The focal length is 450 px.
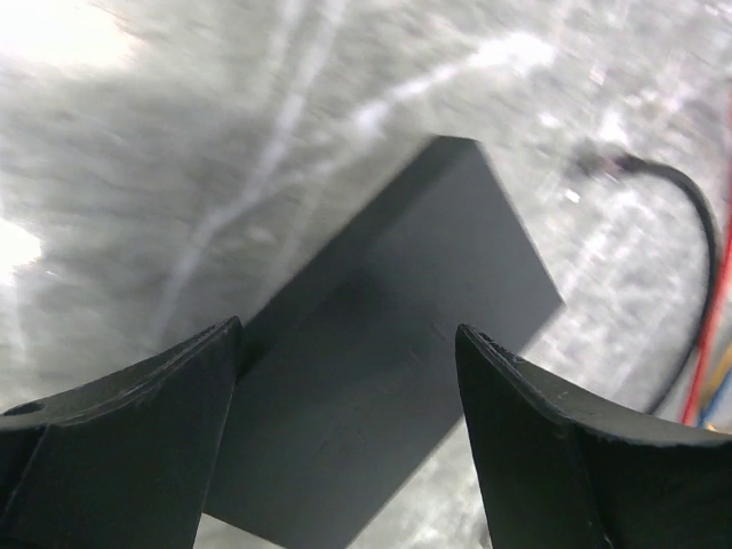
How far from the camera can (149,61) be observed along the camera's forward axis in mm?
126

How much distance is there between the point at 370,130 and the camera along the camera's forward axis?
6.42 inches

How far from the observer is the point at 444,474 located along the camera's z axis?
0.249 meters

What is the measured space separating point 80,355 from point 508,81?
0.619ft

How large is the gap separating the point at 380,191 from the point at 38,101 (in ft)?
0.356

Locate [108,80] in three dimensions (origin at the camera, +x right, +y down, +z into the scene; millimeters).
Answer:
(-71, -55, 123)

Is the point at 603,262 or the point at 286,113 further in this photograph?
the point at 603,262

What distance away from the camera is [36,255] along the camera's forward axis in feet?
0.421

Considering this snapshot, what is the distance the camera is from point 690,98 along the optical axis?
242mm

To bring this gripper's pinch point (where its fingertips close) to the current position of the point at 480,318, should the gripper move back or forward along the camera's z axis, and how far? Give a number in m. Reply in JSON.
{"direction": "forward", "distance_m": 0.032}

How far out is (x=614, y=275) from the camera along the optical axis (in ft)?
0.861

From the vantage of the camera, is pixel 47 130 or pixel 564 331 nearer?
pixel 47 130

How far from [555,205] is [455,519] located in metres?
0.193

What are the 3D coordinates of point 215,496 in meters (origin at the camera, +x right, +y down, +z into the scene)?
(-0.050, 0.074, 0.149)

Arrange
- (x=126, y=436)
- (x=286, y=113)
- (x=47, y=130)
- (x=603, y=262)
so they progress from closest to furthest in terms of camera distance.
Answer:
1. (x=126, y=436)
2. (x=47, y=130)
3. (x=286, y=113)
4. (x=603, y=262)

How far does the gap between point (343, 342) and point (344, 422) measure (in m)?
0.033

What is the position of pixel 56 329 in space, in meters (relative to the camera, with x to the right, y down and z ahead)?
(-0.095, 0.016, 0.137)

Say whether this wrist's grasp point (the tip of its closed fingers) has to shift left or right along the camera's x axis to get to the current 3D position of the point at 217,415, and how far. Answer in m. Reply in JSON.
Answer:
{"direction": "left", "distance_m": 0.036}

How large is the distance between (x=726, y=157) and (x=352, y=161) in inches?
10.22

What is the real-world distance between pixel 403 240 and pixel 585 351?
0.595ft

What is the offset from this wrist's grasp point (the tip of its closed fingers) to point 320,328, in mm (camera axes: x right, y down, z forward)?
(-9, -1, 0)

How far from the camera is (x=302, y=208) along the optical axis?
161 mm

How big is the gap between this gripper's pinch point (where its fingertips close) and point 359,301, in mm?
11

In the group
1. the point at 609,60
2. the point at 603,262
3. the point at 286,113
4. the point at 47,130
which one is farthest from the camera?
the point at 603,262

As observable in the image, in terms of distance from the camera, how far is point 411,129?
0.560 ft

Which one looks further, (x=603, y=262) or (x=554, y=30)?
(x=603, y=262)

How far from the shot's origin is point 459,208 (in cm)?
16.1
